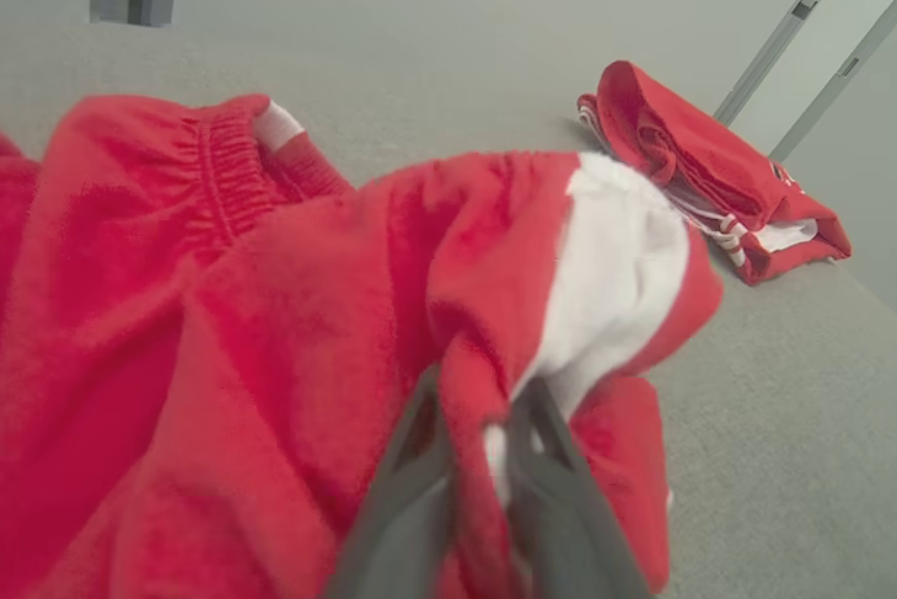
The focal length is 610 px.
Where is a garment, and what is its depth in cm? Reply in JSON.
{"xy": [730, 187], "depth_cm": 37.0}
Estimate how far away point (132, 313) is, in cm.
13.6
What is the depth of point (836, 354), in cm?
35.6
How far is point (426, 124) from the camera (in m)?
0.319
